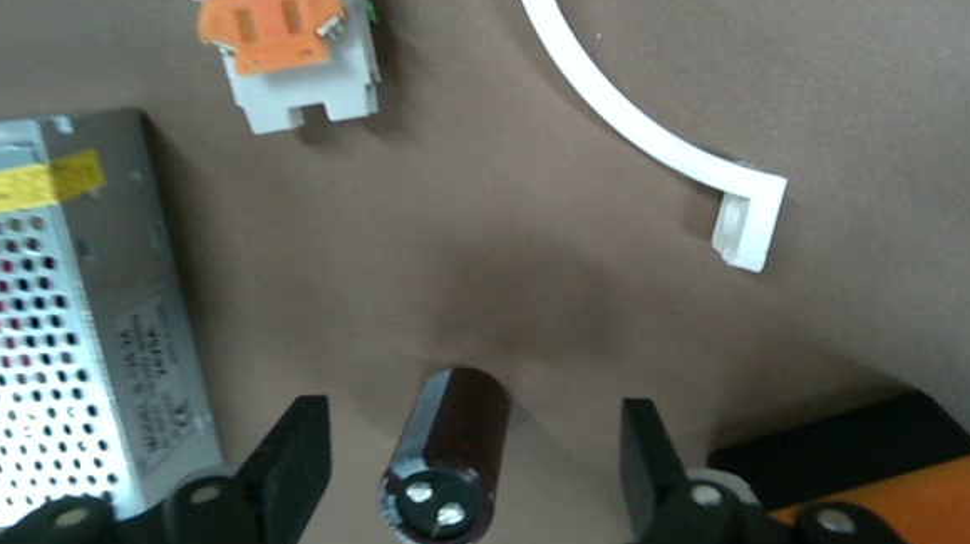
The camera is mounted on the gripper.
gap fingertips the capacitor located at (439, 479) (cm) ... 1.1
